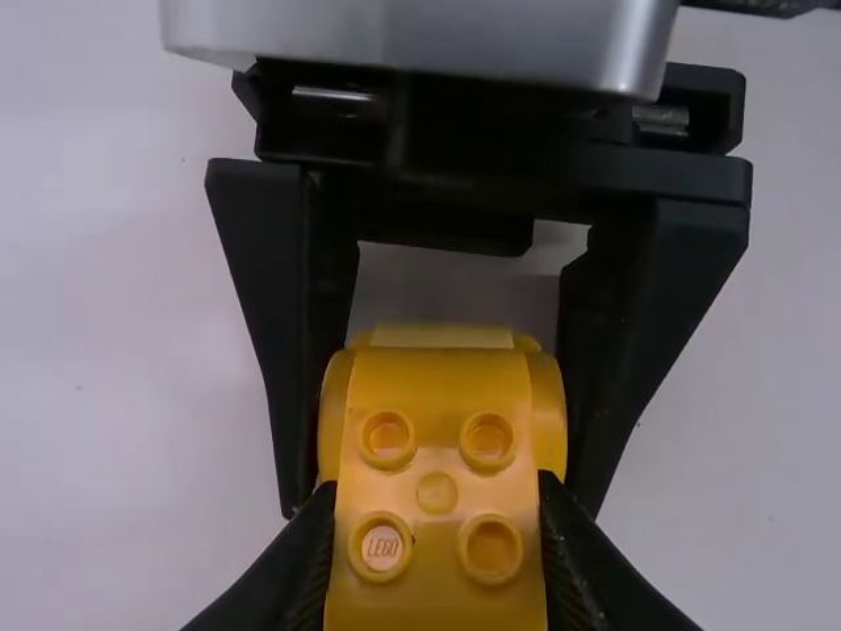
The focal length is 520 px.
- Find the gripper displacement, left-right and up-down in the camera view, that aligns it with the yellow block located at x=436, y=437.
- 0.0 inches right / 0.7 inches up
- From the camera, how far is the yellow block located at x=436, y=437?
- 3.4 inches
